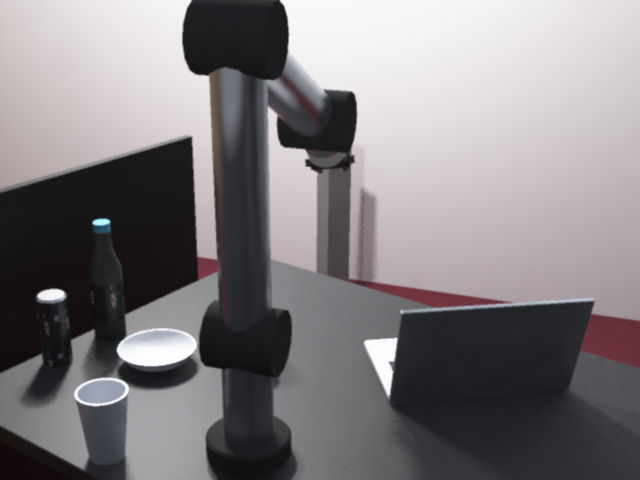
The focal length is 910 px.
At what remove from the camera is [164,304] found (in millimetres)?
1891

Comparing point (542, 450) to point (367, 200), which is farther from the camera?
point (367, 200)

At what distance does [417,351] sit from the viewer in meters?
1.465

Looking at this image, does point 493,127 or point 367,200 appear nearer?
point 493,127

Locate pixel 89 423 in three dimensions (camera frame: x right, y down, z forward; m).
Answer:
(-0.337, 0.268, 1.335)

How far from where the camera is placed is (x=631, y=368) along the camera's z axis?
1.657 metres

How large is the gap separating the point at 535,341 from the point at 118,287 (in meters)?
0.765

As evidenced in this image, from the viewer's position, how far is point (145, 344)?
5.575 ft

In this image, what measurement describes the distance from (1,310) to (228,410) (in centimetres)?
71.4

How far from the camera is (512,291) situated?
3841 millimetres

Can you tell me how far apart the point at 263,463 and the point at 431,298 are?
261.1 centimetres

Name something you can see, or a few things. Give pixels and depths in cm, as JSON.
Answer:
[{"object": "bowl", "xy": [156, 349], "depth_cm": 169.7}, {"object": "can", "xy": [54, 328], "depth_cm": 160.8}]

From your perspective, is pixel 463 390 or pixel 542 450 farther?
pixel 463 390

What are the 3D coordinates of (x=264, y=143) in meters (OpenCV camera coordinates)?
(-0.073, -0.127, 1.199)

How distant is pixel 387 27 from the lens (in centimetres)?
363.0

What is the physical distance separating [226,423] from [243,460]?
62mm

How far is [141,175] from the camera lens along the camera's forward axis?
2.069 m

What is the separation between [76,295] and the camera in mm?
1989
